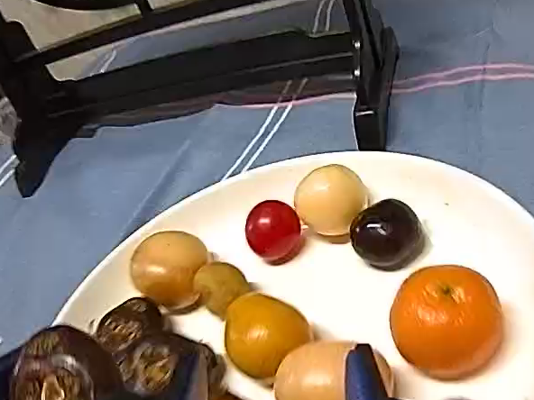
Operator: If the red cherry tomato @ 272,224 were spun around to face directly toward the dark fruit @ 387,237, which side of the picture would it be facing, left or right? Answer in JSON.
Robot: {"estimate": "right"}
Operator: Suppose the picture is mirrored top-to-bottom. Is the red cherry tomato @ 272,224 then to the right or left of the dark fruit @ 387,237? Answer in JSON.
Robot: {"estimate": "left"}
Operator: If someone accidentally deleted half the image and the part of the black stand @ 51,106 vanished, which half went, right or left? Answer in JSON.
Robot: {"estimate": "left"}
